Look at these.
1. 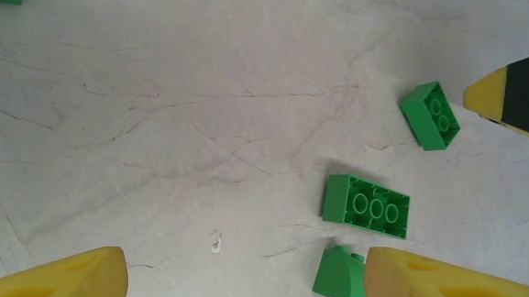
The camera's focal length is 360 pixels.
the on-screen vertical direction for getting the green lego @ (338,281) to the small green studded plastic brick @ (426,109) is up
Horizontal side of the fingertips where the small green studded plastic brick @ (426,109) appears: right
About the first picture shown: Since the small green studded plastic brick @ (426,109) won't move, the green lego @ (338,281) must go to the right in the image to meet it.
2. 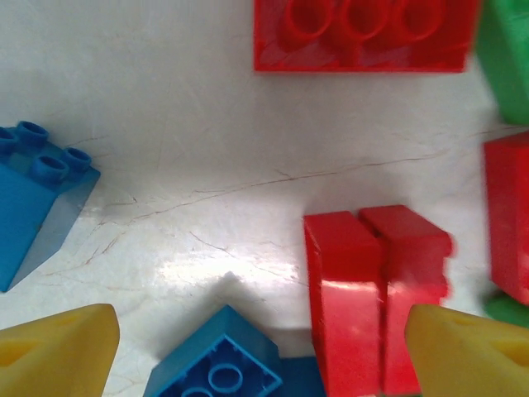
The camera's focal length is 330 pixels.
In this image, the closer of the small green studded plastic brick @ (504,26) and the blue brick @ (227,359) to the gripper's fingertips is the blue brick.
